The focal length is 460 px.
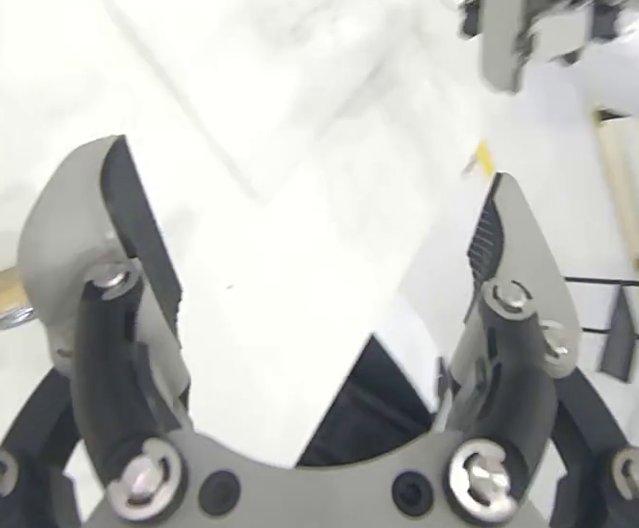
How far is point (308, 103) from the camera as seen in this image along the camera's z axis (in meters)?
0.347

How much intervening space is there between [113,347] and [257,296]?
254 millimetres

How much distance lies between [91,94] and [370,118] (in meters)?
0.245

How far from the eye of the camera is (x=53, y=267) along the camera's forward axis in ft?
0.286

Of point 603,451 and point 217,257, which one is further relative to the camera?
point 217,257

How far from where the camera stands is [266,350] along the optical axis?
1.127 feet

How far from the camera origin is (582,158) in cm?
323.2

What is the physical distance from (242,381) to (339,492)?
27.6cm

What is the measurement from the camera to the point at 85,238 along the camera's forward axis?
0.089 m

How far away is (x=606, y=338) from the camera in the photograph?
2.136 meters

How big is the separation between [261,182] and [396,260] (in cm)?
18.5

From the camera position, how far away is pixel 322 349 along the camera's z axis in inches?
15.26

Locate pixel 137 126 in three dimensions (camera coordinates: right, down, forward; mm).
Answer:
(-103, -77, 252)

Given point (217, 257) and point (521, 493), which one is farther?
point (217, 257)

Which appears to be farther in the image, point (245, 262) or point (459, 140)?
point (459, 140)

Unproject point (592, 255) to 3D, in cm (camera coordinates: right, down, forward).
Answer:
(206.4, -5.6, 346.8)

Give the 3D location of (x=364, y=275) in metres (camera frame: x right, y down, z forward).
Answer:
(0.040, 0.010, 0.421)

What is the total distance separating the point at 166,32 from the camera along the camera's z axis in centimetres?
25.5

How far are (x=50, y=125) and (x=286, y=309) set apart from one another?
0.657ft

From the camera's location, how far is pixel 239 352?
0.326 metres

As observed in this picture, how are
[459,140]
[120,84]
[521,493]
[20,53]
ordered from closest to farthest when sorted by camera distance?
[521,493]
[20,53]
[120,84]
[459,140]

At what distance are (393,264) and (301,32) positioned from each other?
0.760 feet

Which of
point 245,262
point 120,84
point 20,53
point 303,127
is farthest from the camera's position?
point 303,127
